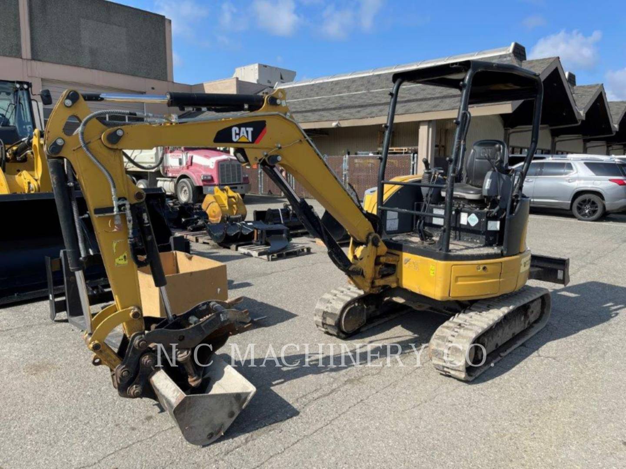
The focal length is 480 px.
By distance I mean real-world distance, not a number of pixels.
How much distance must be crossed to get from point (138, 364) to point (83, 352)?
1.66 meters

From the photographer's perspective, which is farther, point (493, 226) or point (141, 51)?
point (141, 51)

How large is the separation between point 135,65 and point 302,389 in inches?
1116

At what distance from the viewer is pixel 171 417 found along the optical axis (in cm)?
321

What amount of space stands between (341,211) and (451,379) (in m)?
1.77

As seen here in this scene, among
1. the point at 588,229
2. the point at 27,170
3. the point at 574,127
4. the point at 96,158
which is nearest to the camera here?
the point at 96,158

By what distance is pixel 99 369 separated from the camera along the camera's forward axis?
4168 mm

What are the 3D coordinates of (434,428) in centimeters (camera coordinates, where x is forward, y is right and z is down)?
(335, 85, 137)

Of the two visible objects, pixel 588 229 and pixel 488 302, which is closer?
pixel 488 302

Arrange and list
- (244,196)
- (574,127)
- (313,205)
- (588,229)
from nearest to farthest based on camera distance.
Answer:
(588,229) < (313,205) < (244,196) < (574,127)

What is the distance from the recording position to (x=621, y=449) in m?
3.14

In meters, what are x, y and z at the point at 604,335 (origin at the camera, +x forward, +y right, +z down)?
(5.19, 3.18, 1.10)

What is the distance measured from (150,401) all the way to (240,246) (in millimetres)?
5866

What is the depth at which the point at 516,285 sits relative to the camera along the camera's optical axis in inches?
185

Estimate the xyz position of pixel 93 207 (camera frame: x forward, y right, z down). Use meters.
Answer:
(3.02, -1.40, -0.17)

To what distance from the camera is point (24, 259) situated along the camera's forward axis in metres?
6.15

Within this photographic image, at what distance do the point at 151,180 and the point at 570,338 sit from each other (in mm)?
16634

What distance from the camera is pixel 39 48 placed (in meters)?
24.0

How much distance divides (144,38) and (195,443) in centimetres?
2978

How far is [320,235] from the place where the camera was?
440 centimetres

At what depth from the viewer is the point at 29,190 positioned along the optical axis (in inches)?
261

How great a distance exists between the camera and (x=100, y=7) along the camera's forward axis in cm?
2648

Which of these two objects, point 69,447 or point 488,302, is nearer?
point 69,447
